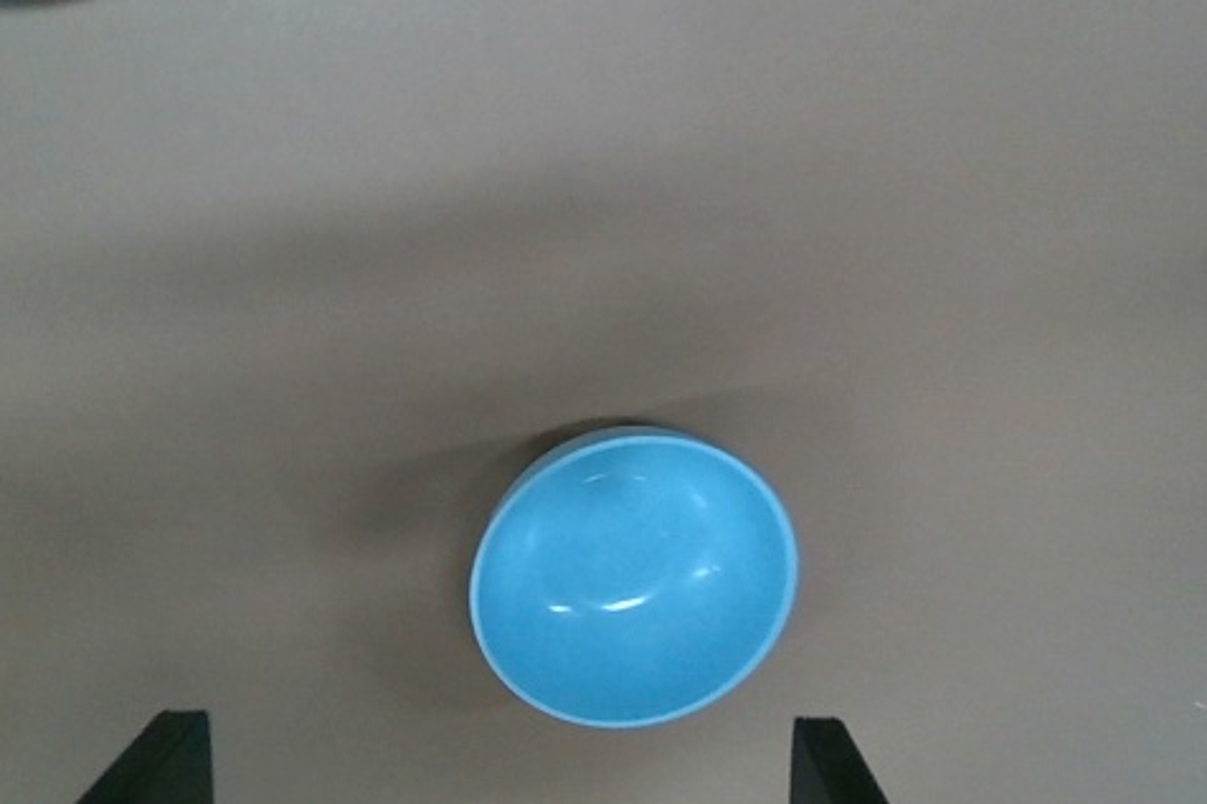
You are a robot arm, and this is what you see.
Could a parallel gripper set to 300 mm close around the blue bowl at pixel (637, 559)? True or false?

true

